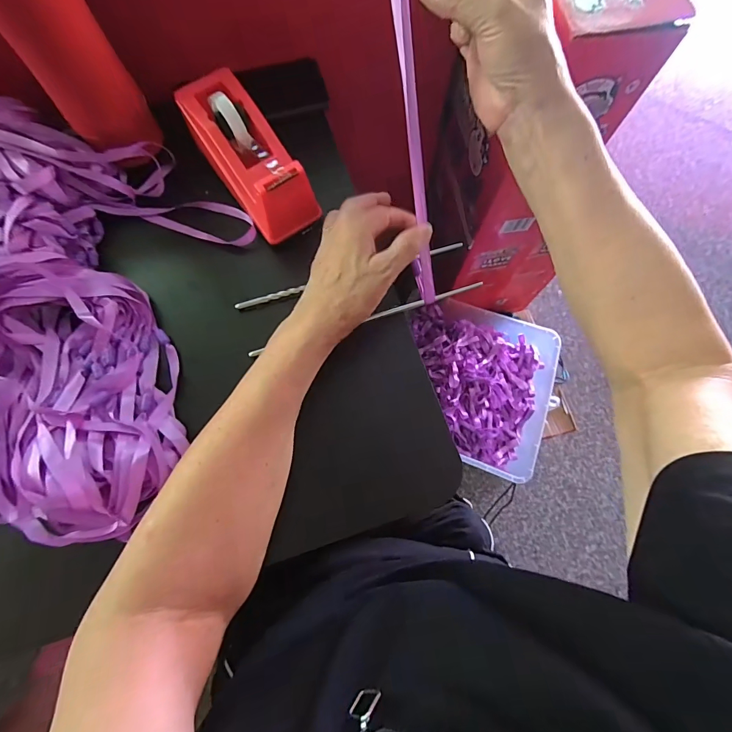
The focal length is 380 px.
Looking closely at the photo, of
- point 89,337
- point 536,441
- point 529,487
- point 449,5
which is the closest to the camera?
point 449,5

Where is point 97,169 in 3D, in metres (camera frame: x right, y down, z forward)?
(-0.266, -0.194, 0.375)

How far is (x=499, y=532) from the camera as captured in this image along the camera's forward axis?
1017mm

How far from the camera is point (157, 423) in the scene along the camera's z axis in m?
0.32

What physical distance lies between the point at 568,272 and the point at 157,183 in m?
0.41

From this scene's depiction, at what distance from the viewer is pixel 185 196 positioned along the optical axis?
0.40m

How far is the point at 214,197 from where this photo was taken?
40.7 centimetres

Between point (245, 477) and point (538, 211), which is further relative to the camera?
point (538, 211)

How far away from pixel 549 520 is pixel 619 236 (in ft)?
3.23

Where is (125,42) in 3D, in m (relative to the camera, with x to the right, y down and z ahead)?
(-0.244, -0.330, 0.386)

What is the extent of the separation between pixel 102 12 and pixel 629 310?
21.58 inches

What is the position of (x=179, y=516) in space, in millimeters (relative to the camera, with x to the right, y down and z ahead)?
(-121, 97, 246)

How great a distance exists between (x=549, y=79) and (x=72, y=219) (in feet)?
1.37

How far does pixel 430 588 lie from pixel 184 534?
18.4 cm

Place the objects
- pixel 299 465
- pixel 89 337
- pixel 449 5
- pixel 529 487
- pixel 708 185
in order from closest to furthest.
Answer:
1. pixel 449 5
2. pixel 89 337
3. pixel 299 465
4. pixel 529 487
5. pixel 708 185

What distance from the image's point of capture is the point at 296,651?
10.12 inches

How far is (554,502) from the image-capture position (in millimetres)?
1060

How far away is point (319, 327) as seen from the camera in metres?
0.29

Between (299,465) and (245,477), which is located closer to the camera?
(245,477)

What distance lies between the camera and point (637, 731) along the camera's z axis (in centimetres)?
14.7

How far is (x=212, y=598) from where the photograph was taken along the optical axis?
0.25m

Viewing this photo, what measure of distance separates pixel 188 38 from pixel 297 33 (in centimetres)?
13.3

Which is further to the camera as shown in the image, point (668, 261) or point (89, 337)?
point (89, 337)
